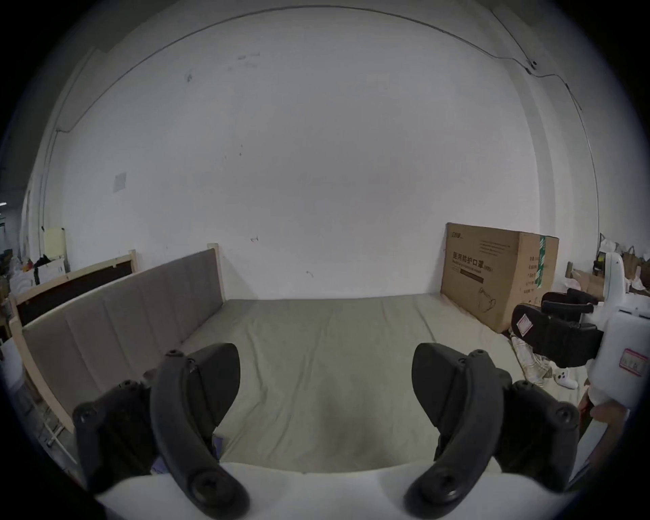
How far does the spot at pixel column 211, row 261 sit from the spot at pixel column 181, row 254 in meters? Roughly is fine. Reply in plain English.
The direct distance between the spot at pixel column 181, row 254 and the spot at pixel column 211, row 261 works out to 0.36 m.
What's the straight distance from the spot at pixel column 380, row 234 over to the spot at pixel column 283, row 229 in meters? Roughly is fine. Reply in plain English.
distance from the spot at pixel column 380, row 234 to the spot at pixel column 283, row 229 is roughly 0.58 m
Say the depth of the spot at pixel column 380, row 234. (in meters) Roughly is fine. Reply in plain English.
In camera coordinates, the spot at pixel column 380, row 234 has a depth of 1.13 m.
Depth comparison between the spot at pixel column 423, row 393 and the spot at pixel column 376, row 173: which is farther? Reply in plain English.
Measured from the camera, the farther of the spot at pixel column 423, row 393 and the spot at pixel column 376, row 173 is the spot at pixel column 376, row 173.
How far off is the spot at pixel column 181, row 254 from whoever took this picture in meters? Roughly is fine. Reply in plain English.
From the viewpoint of this photo, the spot at pixel column 181, row 254 is 1.11 m away.
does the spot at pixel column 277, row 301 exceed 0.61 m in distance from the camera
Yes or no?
yes
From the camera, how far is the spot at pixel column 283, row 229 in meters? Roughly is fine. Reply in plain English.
The distance between the lens and the spot at pixel column 283, row 229 is 1.11 m.
